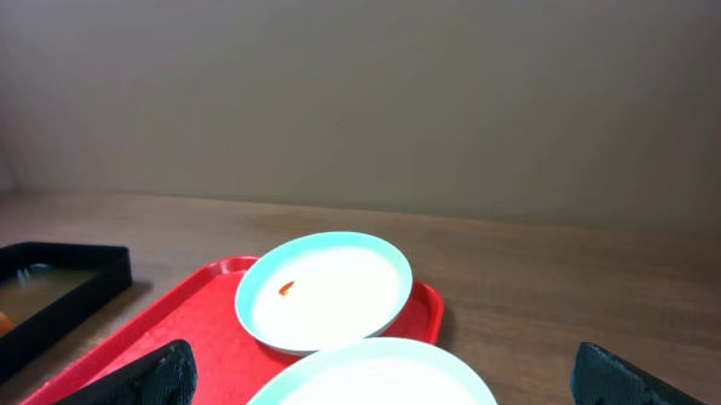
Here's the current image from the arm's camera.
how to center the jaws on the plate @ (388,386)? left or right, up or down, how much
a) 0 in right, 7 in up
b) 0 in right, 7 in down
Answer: b)
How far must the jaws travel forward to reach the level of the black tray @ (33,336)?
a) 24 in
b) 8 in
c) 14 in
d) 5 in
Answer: b)
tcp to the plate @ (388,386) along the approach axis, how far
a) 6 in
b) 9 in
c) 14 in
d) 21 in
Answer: a)
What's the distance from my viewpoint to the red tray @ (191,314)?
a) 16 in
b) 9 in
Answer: a)
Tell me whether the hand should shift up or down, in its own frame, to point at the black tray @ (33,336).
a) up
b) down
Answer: b)
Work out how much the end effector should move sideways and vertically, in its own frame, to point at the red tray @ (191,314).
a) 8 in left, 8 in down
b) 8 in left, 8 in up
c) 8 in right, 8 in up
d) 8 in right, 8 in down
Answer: a)
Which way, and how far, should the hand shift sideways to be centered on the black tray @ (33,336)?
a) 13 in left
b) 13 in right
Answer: a)
